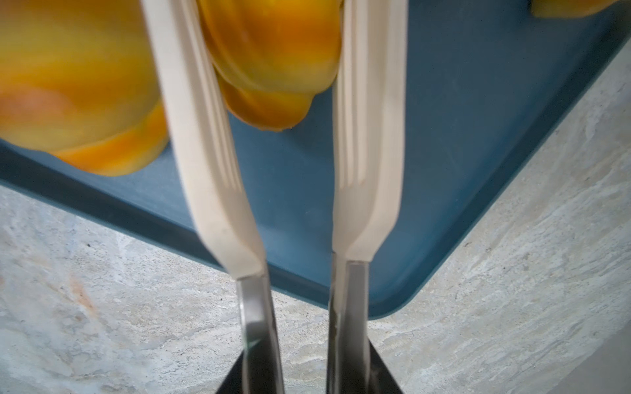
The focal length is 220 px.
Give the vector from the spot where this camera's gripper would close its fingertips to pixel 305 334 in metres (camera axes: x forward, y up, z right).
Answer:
(0.083, -0.041, 0.002)

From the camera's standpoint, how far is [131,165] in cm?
9.2

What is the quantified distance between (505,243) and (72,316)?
1.023ft

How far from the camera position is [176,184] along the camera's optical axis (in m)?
0.116

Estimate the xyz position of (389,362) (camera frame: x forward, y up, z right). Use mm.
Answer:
(210, -133, 82)

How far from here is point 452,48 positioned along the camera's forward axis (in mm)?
111

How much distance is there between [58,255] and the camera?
0.124 meters

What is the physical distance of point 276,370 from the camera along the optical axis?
6.5 cm

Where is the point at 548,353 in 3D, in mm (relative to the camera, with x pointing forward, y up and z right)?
(250, -149, 277)

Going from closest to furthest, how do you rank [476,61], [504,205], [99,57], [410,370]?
[99,57] < [476,61] < [504,205] < [410,370]

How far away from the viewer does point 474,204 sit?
14.6 cm

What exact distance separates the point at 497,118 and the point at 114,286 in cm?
24.8

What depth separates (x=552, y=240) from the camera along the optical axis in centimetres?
18.3

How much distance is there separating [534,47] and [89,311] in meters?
0.294

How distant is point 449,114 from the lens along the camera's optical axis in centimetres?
12.4

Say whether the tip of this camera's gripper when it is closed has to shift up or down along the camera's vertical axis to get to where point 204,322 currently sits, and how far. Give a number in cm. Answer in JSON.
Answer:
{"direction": "down", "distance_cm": 2.2}

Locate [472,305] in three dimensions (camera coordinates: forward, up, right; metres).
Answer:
(0.198, -0.077, 0.151)

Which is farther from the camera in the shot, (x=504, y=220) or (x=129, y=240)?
(x=504, y=220)

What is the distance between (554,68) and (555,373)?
343 millimetres

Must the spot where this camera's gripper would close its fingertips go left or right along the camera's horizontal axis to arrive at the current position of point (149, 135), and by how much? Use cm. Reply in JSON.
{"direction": "left", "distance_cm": 6.1}

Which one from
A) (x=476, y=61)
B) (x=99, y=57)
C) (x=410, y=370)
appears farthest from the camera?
(x=410, y=370)

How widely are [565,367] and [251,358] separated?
0.416 meters

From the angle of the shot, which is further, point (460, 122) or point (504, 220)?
point (504, 220)

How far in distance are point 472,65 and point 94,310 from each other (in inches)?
10.14

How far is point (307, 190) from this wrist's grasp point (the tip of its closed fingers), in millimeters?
71

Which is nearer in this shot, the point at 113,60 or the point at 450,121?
the point at 113,60

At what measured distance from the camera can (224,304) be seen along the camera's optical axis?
0.506ft
